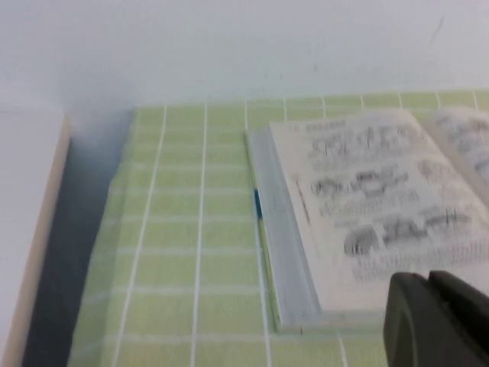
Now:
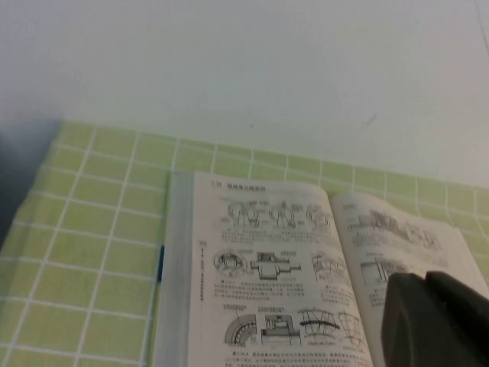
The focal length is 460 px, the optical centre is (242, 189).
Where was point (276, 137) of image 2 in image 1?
[344, 76]
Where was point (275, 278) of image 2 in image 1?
[382, 191]
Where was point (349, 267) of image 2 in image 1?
[462, 173]
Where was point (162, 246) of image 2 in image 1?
[255, 189]
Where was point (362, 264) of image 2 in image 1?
[476, 166]
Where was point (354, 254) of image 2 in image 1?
[464, 160]
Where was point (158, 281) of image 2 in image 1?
[259, 218]
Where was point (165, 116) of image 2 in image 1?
[228, 81]
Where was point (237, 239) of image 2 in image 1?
[330, 167]
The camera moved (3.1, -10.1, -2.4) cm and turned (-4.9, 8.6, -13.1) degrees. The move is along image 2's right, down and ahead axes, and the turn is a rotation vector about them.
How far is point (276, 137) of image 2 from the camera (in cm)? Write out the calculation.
In image 1: (344, 76)
Lens distortion: small
Corrected for the turn = (344, 76) rotated by (4.9, -8.6, 13.1) degrees = (303, 56)
Disparity in y = 56 − 137 = -81 px
Pixels from centre = 56 − 189 = -133 px
Depth = (focal length × move down − pixels from centre × move ahead) ÷ disparity = (460 × (-10.1) − (-133) × (-2.4)) ÷ (-81) = (-4646 − 319.2) ÷ (-81) = -4965.2 ÷ (-81) = 61.3 cm
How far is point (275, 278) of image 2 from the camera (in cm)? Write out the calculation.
In image 1: (382, 191)
Lens distortion: small
Corrected for the turn = (382, 191) rotated by (4.9, -8.6, 13.1) degrees = (310, 175)
Disparity in y = 175 − 278 = -103 px
Pixels from centre = 175 − 189 = -14 px
Depth = (focal length × move down − pixels from centre × move ahead) ÷ disparity = (460 × (-10.1) − (-14) × (-2.4)) ÷ (-103) = (-4646 − 33.6) ÷ (-103) = -4679.6 ÷ (-103) = 45.4 cm
